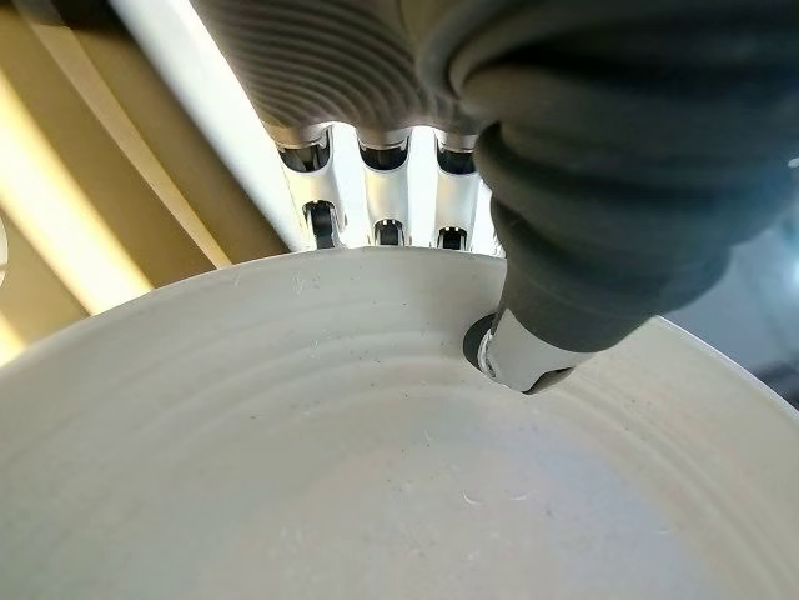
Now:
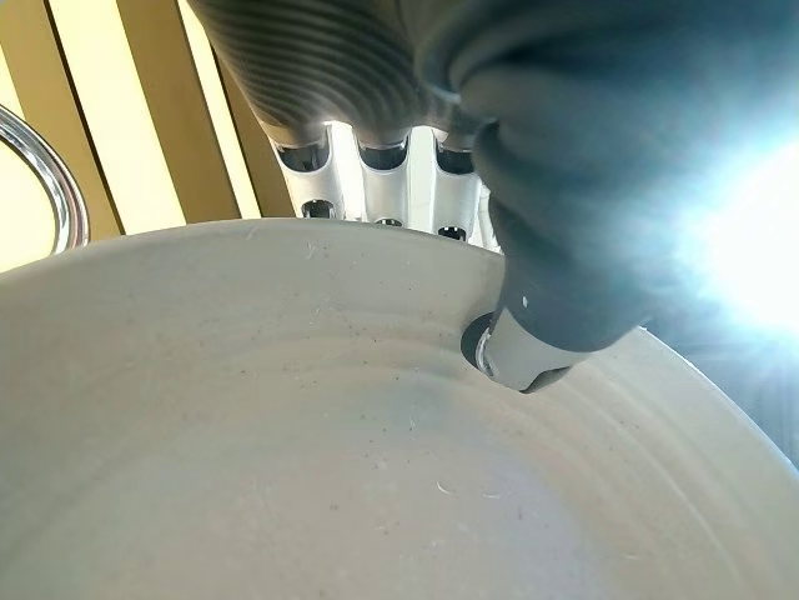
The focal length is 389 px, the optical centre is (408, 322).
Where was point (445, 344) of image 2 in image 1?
moved
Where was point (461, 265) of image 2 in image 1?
moved
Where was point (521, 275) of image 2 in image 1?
on the gripper
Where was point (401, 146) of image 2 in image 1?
on the gripper
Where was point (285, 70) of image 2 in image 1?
on the gripper
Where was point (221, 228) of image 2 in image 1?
moved
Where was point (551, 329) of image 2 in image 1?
on the gripper
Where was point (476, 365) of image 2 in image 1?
moved
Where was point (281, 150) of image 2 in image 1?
on the gripper
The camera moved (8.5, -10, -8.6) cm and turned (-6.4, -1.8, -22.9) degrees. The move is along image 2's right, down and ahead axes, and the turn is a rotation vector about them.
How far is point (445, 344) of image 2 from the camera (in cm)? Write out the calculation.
Same point in image 1: it moved, so can't triangulate
Depth: about 10.1 cm
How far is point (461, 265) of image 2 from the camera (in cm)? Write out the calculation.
Same point in image 1: it moved, so can't triangulate
Depth: about 9.5 cm
